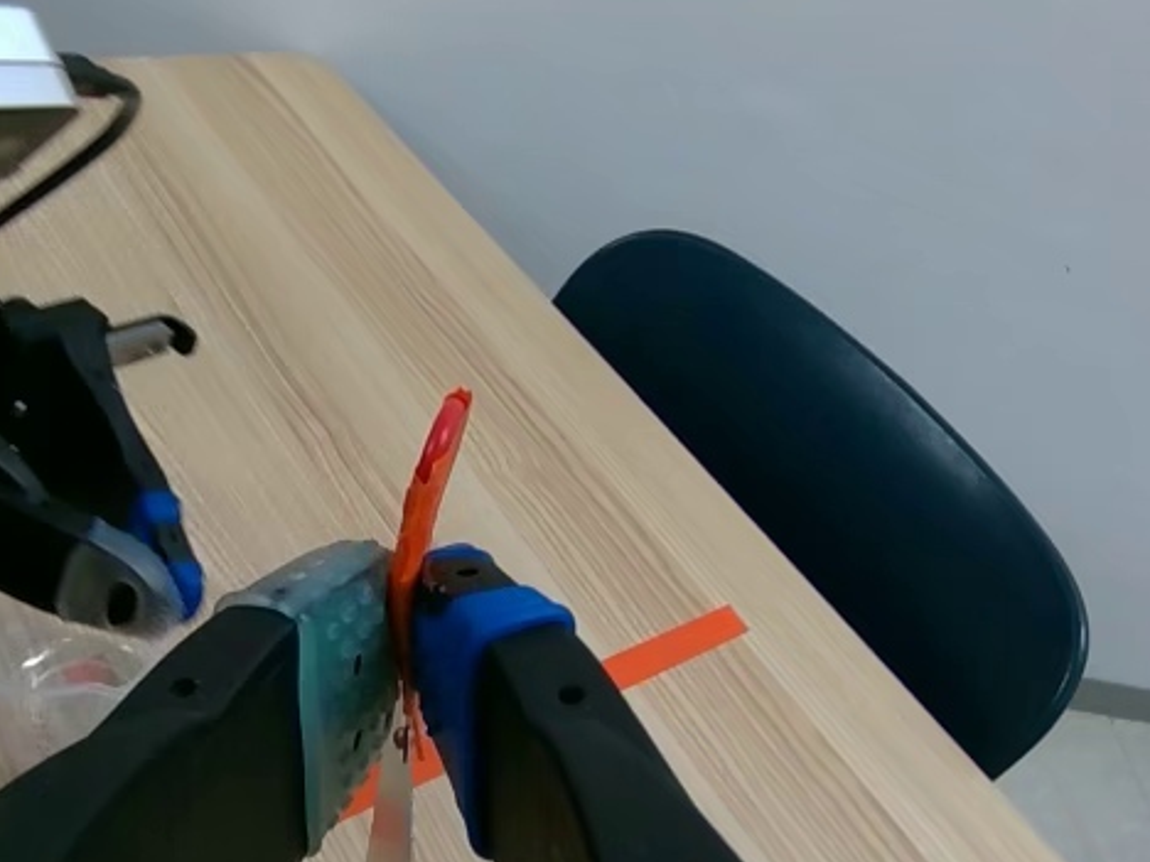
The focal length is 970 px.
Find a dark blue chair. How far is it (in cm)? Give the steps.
Position in the image: (826, 489)
Opposite edges: (633, 234), (1066, 706)
Apparent size = √((1066 − 633)² + (706 − 234)²) = 641 px
Physical size ≈ 40.7 cm
Distance from the camera = focal length × physical size ÷ apparent size = 970 × 40.7 ÷ 641 = 61.6 cm
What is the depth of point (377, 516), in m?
0.53
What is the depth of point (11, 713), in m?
0.40
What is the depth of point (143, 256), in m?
0.62
